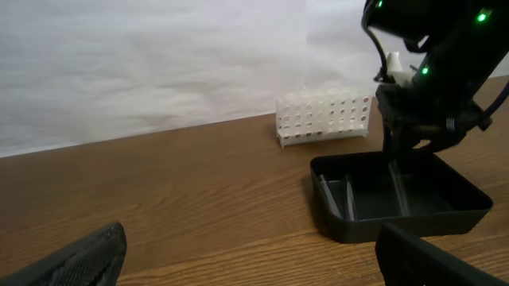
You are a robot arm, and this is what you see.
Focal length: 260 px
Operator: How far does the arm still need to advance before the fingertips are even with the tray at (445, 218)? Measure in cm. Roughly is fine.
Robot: 16 cm.
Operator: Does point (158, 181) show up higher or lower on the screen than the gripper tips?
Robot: Higher.
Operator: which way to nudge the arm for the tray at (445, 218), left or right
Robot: Right.
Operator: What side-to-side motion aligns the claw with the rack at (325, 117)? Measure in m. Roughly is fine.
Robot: Right 0.13 m.
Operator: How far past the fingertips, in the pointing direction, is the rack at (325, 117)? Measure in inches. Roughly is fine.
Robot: 16 in.
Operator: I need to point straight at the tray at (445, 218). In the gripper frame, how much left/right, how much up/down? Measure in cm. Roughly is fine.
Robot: Right 22 cm; down 13 cm.
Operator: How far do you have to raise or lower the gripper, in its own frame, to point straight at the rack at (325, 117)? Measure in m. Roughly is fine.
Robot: Down 0.10 m.
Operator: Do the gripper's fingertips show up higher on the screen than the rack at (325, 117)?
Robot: No.
